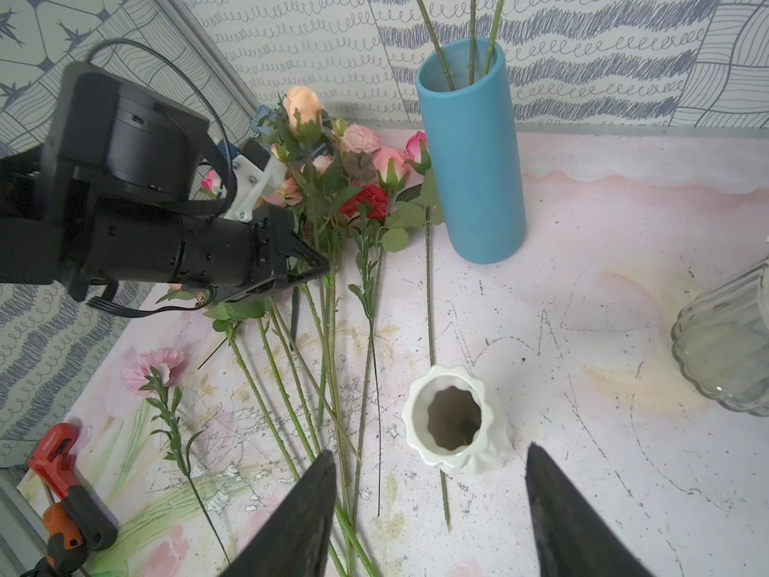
How wide is the matte blue cylindrical vase seen at (467, 117) where the fingers would close on it in cm? -> 7.9 cm
I'd like the distance from the camera to the red carnation. Use cm. -> 45.1 cm
how far is it the red carnation seen at (371, 195) to the small white vase seen at (484, 455)
Use cm. -> 35.4 cm
